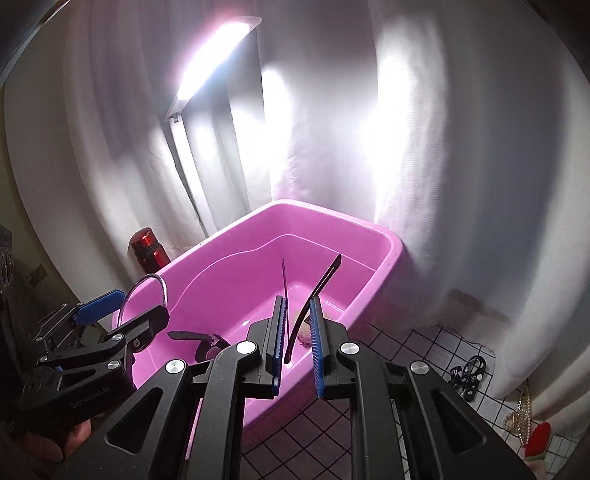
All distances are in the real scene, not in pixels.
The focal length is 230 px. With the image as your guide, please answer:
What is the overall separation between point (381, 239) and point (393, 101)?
0.565 feet

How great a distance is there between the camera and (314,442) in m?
0.233

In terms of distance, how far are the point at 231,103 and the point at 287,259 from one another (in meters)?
0.349

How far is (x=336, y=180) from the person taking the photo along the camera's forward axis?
15.24 inches

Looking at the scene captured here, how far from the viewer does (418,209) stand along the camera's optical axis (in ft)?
0.727

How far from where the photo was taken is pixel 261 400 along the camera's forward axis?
14.2cm

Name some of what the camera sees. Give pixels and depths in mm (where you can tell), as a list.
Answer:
- checked cloth (423, 354): 308 mm
- pearl strand (521, 413)
- red-tipped headband (538, 443)
- thin dark curved hair clip (316, 291)

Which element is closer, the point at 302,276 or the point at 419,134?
the point at 419,134

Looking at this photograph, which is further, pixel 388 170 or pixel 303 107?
pixel 303 107

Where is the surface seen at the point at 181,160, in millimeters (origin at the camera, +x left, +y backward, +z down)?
(244, -413, -197)

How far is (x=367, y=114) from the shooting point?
0.915 feet

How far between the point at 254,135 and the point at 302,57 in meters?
0.224

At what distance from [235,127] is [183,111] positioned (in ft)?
0.412

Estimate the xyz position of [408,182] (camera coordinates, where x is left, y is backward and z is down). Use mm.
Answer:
(-122, -215, -75)

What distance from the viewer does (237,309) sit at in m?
0.408

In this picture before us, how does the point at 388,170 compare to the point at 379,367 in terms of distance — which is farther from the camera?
the point at 388,170

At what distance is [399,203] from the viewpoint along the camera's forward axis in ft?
0.795

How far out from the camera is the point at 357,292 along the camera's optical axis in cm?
36.3
